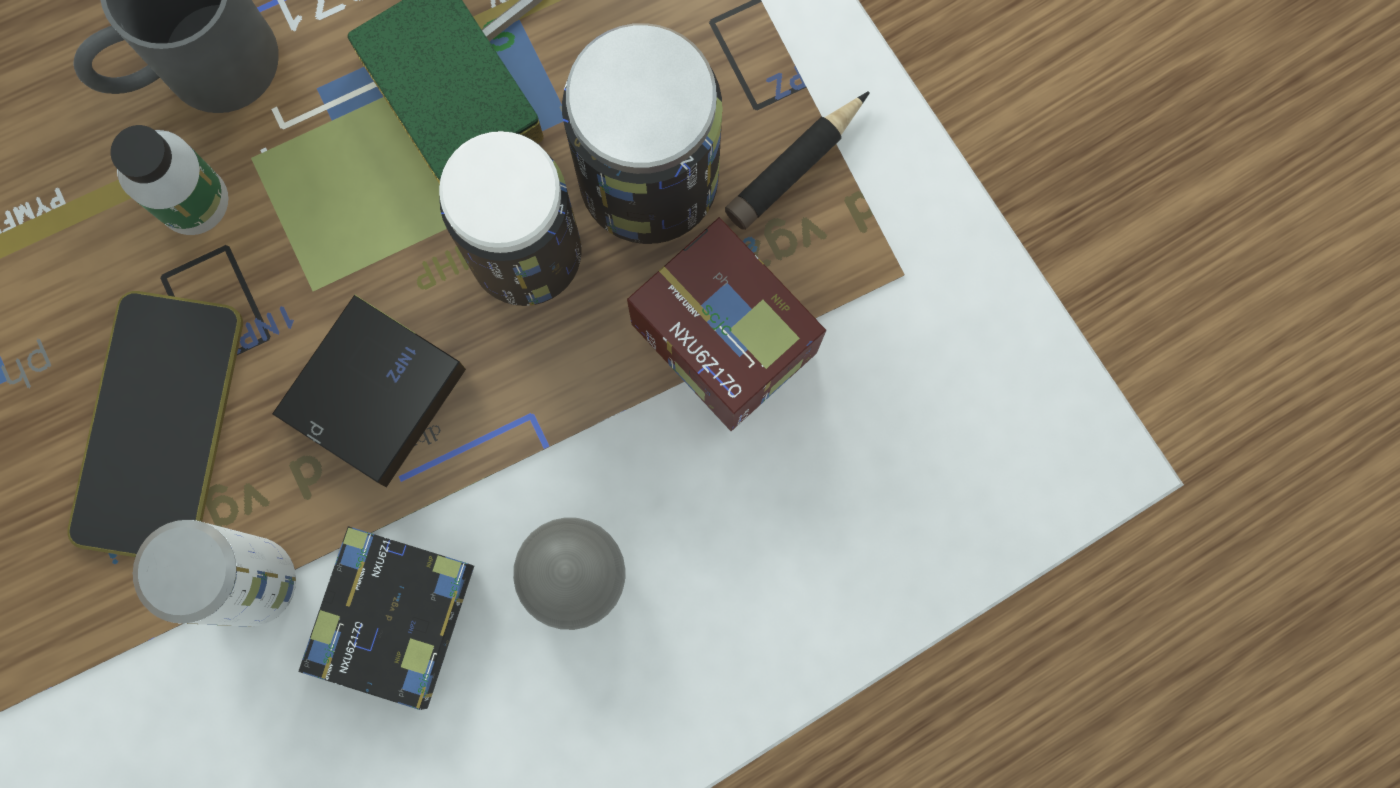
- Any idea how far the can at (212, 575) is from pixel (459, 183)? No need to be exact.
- 24 cm
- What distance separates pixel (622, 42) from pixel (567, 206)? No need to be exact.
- 9 cm
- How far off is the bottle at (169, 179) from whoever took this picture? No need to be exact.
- 90 cm
